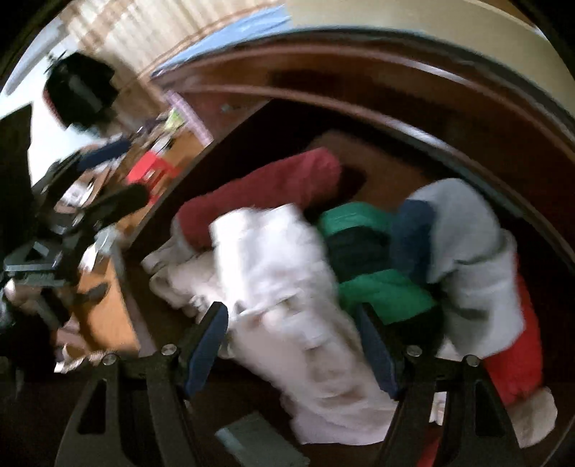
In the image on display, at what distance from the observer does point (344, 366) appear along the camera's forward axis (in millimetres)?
81

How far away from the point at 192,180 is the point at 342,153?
5.86 inches

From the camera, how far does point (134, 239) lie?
0.536 ft

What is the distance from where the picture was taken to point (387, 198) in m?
0.183

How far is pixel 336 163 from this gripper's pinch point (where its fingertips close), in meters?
0.119

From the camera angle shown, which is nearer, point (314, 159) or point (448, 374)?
point (448, 374)

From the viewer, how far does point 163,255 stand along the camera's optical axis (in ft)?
0.541

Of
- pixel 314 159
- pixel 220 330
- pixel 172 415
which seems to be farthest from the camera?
pixel 314 159

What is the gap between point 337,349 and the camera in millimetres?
83

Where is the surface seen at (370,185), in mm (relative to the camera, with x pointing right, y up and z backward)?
(76, 57, -193)

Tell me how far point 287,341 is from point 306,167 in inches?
5.14

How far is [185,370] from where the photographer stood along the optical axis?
6.6cm

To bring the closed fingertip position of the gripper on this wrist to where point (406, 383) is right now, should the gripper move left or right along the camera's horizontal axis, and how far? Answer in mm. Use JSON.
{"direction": "right", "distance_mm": 39}

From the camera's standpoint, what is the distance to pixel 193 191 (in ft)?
0.591

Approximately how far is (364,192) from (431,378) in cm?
16.9

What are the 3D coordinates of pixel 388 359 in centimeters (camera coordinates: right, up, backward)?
(3.7, -4.2, -7.0)

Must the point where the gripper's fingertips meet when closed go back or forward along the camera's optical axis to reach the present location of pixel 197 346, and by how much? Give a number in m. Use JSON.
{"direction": "back", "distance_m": 0.049}

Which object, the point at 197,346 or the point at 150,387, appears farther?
the point at 197,346

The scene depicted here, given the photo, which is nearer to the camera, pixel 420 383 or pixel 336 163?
pixel 420 383

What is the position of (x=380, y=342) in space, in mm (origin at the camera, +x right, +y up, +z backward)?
(37, -39, -80)

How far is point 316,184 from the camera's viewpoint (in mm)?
172

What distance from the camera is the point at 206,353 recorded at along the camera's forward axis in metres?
0.087

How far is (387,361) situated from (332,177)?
5.64 inches

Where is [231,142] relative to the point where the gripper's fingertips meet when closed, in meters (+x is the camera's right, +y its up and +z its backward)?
(-0.054, 0.132, -0.053)

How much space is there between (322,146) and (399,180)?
8.9cm

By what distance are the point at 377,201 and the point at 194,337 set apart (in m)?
0.177

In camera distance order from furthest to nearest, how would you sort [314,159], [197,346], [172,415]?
[314,159], [197,346], [172,415]
